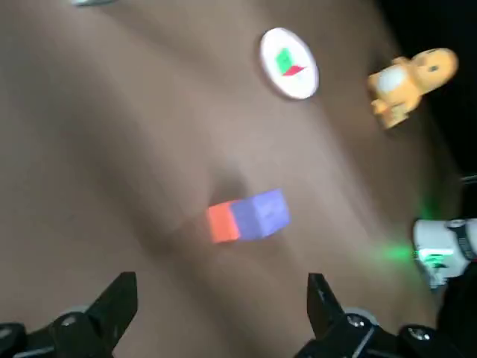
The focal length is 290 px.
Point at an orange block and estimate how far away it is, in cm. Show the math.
Pixel: (224, 230)
Endpoints: (220, 204), (226, 241)
Size in pixels = √((226 − 220)² + (241 − 204)²) = 37 px
Actual size ≈ 6.2 cm
Distance = focal length × actual size ÷ size in pixels = 290 × 6.2 ÷ 37 = 48.6 cm
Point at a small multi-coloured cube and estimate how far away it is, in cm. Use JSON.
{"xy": [252, 218], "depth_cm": 42.5}
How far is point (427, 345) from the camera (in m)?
0.084
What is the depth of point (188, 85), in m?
0.538
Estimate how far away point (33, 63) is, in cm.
39.2
